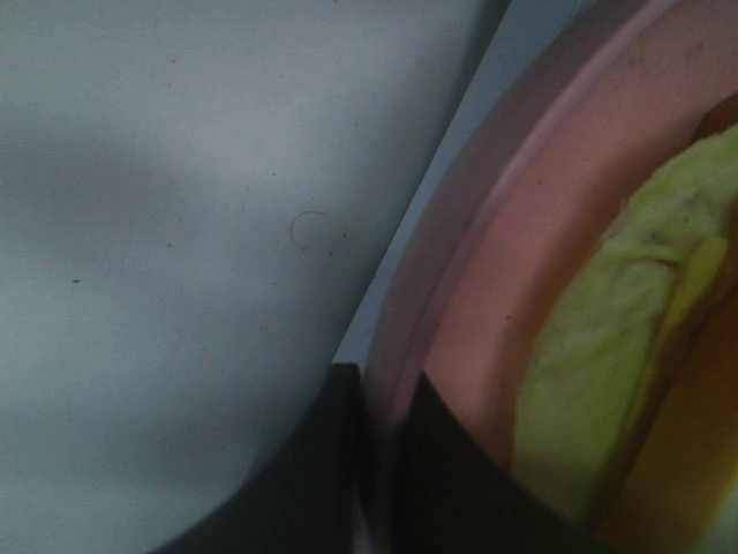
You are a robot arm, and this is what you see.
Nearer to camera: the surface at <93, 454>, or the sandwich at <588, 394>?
sandwich at <588, 394>
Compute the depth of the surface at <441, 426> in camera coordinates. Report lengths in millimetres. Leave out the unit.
89
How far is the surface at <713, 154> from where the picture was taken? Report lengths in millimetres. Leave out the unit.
118
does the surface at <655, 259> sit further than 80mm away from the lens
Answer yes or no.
Yes.
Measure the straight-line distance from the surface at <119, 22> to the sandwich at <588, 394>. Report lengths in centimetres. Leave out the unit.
15
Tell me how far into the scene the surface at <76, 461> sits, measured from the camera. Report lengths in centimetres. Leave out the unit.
19
